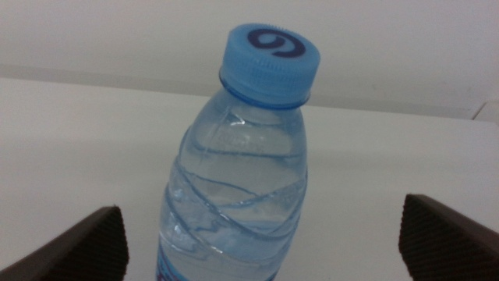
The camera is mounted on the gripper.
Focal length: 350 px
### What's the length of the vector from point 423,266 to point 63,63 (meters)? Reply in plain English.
A string stretched from point 423,266 to point 63,63 would measure 0.397 m.

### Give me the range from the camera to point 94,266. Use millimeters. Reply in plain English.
Relative to the camera, point 94,266 sits at a depth of 102 mm.

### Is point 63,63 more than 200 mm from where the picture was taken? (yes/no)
Yes.

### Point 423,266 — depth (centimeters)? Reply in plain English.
The z-distance from the camera to point 423,266 is 10.3 cm.

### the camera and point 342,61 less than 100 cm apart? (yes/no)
Yes.

